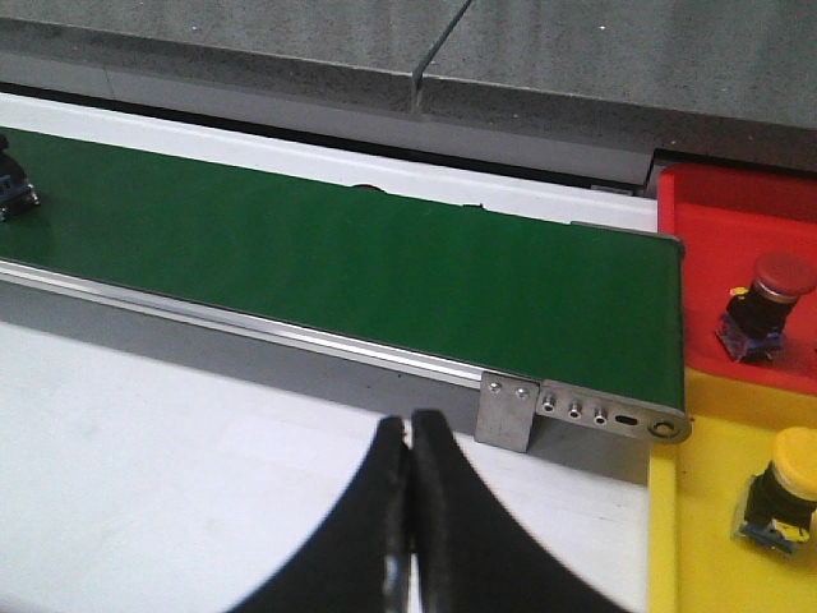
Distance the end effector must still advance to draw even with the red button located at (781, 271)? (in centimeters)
The approach-axis offset between the TCP and the red button located at (781, 271) is 28.6 cm.
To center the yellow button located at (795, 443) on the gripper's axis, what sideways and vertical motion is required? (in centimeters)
The in-plane displacement from the gripper axis to the yellow button located at (795, 443) amounts to 18.9 cm to the right and 10.9 cm down.
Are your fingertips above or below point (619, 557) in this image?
The fingertips appear above point (619, 557) in the image.
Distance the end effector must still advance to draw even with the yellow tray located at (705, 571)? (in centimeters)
The approach-axis offset between the TCP and the yellow tray located at (705, 571) is 17.1 cm.
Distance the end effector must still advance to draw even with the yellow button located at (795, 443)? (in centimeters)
The approach-axis offset between the TCP and the yellow button located at (795, 443) is 17.0 cm.
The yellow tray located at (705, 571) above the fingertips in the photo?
No.
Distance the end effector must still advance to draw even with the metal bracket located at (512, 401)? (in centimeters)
The approach-axis offset between the TCP and the metal bracket located at (512, 401) is 22.1 cm.
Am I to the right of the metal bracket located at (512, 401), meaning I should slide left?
No
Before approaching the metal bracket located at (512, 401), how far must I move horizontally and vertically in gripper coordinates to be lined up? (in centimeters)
The in-plane displacement from the gripper axis to the metal bracket located at (512, 401) amounts to 5.8 cm to the right and 11.6 cm down.
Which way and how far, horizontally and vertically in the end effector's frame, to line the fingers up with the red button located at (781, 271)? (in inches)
Aligning the claw with the red button located at (781, 271) in the tool frame takes 9.2 in to the right and 2.3 in down.
